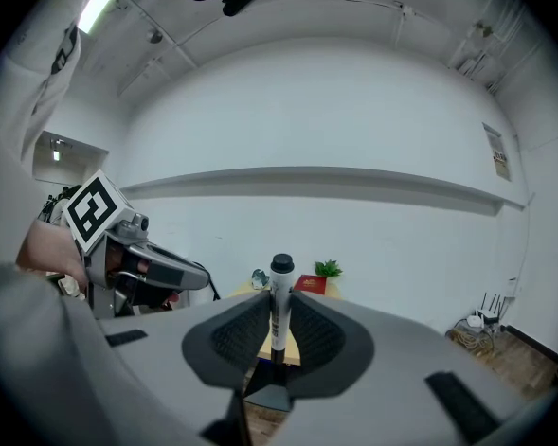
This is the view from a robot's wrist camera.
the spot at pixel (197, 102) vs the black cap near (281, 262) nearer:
black cap near (281, 262)
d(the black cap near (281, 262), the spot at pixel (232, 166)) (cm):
99.9
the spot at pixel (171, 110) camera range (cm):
112.7
